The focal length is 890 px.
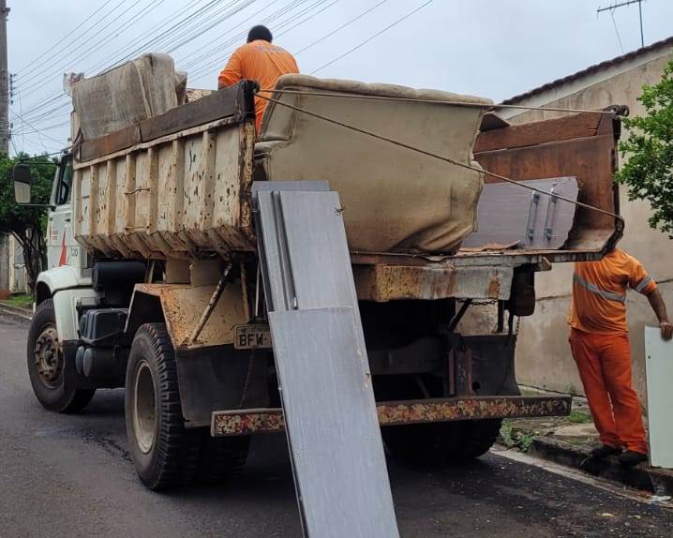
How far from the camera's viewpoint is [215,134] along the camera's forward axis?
16.4 feet

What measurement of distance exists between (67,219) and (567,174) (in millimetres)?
4566

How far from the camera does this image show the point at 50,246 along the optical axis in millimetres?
8680

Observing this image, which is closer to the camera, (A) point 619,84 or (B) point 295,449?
(B) point 295,449

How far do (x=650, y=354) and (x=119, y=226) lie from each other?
12.2 feet

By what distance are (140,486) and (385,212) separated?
2.40m

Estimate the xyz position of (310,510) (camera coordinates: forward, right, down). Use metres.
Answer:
(3.90, -0.11, 1.05)

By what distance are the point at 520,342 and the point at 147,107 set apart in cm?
516

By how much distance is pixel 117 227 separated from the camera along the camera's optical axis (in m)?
6.36

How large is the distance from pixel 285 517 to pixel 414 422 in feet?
3.03

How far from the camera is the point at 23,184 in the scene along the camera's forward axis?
8.28 metres

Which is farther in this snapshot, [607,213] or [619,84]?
[619,84]

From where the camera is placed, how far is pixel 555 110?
211 inches

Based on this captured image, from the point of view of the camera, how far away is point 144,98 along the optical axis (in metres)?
6.18

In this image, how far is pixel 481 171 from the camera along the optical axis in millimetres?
5223

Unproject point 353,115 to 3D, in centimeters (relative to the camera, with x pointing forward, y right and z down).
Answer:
(477, 9, -82)

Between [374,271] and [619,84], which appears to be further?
[619,84]

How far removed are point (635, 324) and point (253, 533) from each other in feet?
15.2

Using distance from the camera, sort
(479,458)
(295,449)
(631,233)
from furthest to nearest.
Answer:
(631,233) → (479,458) → (295,449)

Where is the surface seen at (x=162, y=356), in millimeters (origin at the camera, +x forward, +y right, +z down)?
(5402, -1053, 531)

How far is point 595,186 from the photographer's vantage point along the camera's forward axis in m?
5.73

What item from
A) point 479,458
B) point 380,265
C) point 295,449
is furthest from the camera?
point 479,458

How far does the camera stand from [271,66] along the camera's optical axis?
5.87m
